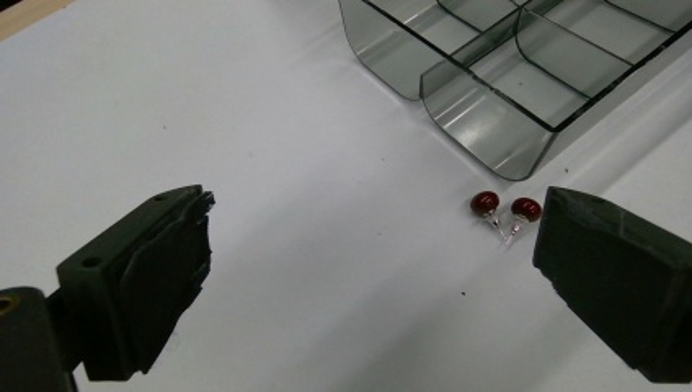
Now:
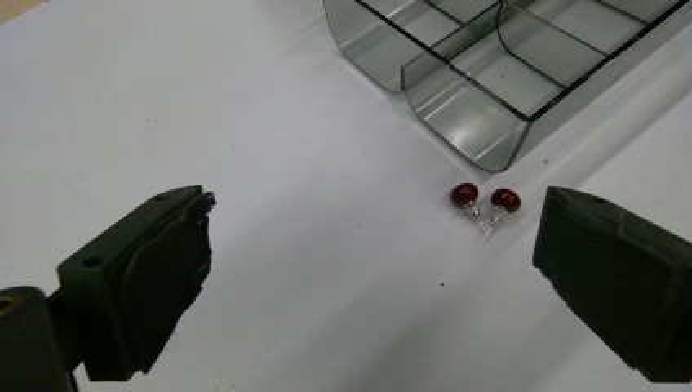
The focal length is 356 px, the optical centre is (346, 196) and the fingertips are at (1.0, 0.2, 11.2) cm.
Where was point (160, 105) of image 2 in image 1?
[174, 110]
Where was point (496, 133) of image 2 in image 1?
[518, 141]
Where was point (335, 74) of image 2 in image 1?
[351, 81]
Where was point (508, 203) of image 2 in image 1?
[529, 212]
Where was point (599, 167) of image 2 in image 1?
[621, 175]
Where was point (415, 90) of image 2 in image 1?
[433, 97]
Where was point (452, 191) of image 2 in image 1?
[473, 199]
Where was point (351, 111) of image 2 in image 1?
[368, 118]
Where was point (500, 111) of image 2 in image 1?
[522, 121]
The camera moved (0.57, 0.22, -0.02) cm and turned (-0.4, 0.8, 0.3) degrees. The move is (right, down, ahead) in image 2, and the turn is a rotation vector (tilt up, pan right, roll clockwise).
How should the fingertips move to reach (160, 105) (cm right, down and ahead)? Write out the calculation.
Match in image 1: (174, 110)
Lens distortion: small
Without the rotation = (174, 110) rotated by (0.4, -0.8, -0.3) degrees = (167, 108)
Disparity in x = 167 − 160 = 7 px, too small to triangulate
Estimated depth ≈ 20.5 cm
Right of the camera = (x − centre x) × depth / focal length = (160 − 346) × 20.5 / 356 = -10.7 cm
Down from the camera = (y − centre y) × depth / focal length = (105 − 196) × 20.5 / 356 = -5.2 cm
From the fingertips = (right, down, depth) − fingertips = (-10.7, -5.2, 20.5) − (1.0, 0.2, 11.2) = (-11.7, -5.4, 9.3) cm
Between the fingers? no
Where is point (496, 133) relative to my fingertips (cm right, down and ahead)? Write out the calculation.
Match in image 1: (518, 141)
Lens distortion: small
Without the rotation = (518, 141) rotated by (0.4, -0.8, -0.3) degrees = (512, 138)
Disparity in x = 512 − 496 = 16 px
Pixels from centre = 512 − 346 = 166 px
Depth = (focal length × move right − pixels from centre × move ahead) / disparity = (356 × 0.57 − 166 × (-0.02)) / 16 = (202.92 − (-3.32)) / 16 = 206.24 / 16 = 12.9 cm
Right of the camera = (x − centre x) × depth / focal length = (496 − 346) × 12.9 / 356 = 5.4 cm
Down from the camera = (y − centre y) × depth / focal length = (133 − 196) × 12.9 / 356 = -2.3 cm
From the fingertips = (right, down, depth) − fingertips = (5.4, -2.3, 12.9) − (1.0, 0.2, 11.2) = (4.4, -2.5, 1.7) cm
Between the fingers? no
